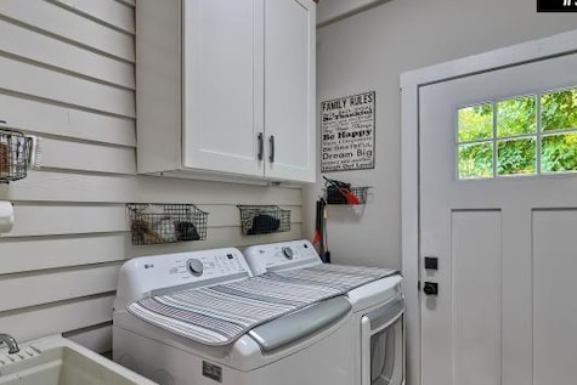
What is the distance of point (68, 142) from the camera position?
135 cm

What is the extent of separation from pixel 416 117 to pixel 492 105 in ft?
1.21

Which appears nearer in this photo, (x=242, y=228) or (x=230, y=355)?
(x=230, y=355)

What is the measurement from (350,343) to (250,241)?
37.6 inches

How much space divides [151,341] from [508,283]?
1.76m

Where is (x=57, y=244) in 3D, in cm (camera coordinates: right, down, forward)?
(-89, 20, 129)

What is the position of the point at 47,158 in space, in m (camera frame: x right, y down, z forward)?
(-0.91, -0.13, 1.28)

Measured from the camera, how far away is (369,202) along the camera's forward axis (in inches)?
93.0

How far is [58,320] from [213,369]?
723mm

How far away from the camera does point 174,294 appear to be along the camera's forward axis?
137cm

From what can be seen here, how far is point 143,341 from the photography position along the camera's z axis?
1197mm

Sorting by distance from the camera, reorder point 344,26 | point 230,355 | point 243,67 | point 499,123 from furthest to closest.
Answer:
point 344,26
point 499,123
point 243,67
point 230,355

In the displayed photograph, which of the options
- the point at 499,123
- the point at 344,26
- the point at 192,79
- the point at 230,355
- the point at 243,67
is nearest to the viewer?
the point at 230,355

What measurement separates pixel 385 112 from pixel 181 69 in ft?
4.50

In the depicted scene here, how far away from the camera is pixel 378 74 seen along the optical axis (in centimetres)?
239

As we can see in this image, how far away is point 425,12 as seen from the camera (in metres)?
2.25

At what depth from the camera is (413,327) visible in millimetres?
2158

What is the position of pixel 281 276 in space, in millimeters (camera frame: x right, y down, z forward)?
(-44, 436, 1838)

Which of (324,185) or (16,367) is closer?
(16,367)

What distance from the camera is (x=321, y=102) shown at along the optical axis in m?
2.61

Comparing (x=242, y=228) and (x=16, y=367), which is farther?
(x=242, y=228)

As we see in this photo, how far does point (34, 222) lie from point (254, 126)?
102 cm

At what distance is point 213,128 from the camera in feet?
5.03
